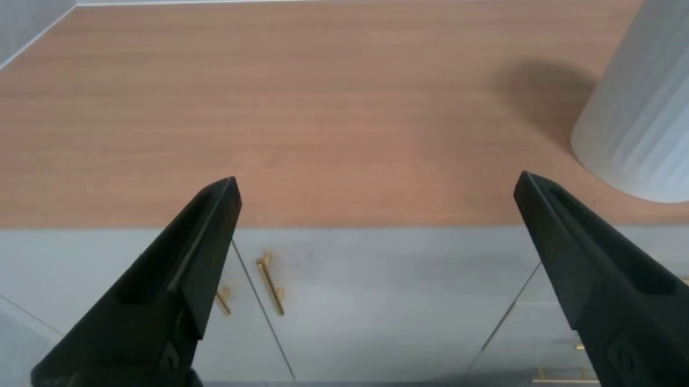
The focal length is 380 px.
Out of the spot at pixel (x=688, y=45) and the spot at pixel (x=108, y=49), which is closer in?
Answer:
spot at pixel (x=688, y=45)
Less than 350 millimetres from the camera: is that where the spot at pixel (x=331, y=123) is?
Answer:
No
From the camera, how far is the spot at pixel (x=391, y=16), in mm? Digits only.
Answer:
769
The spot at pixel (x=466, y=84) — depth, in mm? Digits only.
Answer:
591
